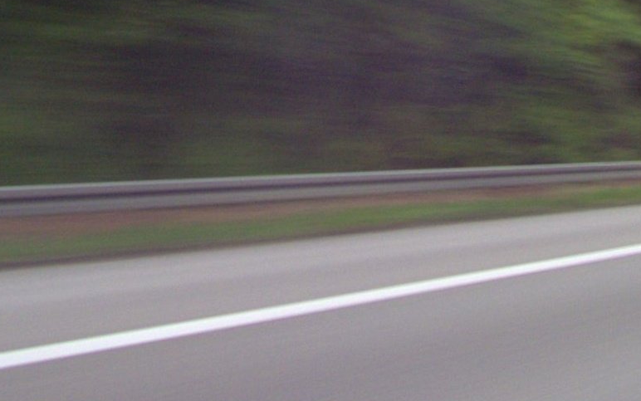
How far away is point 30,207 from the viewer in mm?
8700

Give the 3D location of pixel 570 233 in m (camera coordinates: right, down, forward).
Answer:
(3.39, 0.43, 11.24)

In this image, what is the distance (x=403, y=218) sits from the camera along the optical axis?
12545 mm

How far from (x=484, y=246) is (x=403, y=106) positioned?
8.81 meters

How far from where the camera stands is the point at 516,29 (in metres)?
20.2

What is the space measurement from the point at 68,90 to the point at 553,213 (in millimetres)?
8087

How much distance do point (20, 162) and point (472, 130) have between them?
10791 mm

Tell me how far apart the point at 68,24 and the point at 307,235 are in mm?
5795

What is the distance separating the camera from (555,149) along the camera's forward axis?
2049 centimetres

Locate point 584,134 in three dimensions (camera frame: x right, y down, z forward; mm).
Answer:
(7008, -1700, 21736)

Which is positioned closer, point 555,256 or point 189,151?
point 555,256

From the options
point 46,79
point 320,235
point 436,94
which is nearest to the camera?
point 320,235

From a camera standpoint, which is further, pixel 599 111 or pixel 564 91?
pixel 599 111

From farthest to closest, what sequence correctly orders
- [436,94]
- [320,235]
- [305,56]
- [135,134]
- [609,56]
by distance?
[609,56] > [436,94] > [305,56] > [135,134] > [320,235]

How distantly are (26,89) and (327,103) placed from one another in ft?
25.5

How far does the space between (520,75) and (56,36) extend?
12399mm

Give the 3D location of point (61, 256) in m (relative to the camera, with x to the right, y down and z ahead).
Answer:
(-2.75, 0.57, 8.86)

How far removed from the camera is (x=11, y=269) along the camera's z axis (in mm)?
8344

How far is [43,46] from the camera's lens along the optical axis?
13267mm

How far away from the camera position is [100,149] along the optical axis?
44.3 ft

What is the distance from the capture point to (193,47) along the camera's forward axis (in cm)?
1613

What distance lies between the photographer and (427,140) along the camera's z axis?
20824 mm

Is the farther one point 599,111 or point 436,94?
point 599,111
